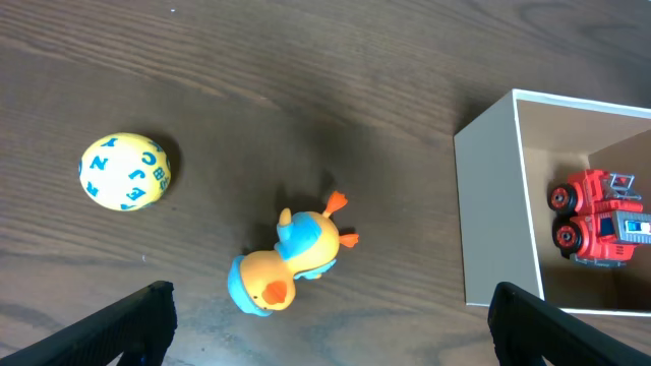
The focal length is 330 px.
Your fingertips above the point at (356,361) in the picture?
Yes.
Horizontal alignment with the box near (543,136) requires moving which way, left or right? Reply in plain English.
Right.
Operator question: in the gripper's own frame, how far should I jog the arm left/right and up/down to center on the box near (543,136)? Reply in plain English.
The gripper should go 240 mm to the right and 42 mm down.
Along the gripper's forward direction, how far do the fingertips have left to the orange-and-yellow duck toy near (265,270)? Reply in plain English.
131 mm.
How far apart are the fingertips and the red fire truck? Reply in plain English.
I'd put it at 353 mm.
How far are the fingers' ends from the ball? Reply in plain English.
Roughly 223 mm.
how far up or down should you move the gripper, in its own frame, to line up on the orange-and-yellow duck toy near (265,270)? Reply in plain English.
You'd move 103 mm down.
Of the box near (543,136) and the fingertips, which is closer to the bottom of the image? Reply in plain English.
The fingertips are nearer the bottom of the image than the box near (543,136).
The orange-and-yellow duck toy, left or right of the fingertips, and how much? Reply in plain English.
That's 49 mm to the left.
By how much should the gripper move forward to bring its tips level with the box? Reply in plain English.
Approx. 282 mm.
